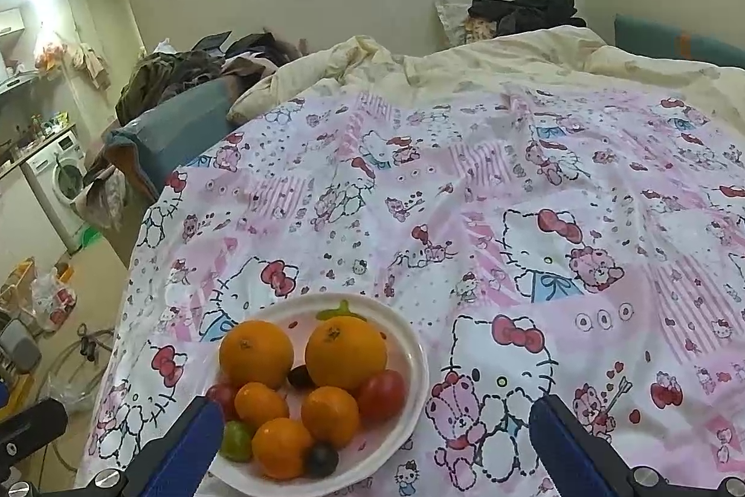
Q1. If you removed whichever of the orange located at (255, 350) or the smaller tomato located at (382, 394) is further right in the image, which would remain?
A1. The orange.

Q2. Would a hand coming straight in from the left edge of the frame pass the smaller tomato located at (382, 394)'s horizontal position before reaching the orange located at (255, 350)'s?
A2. No.

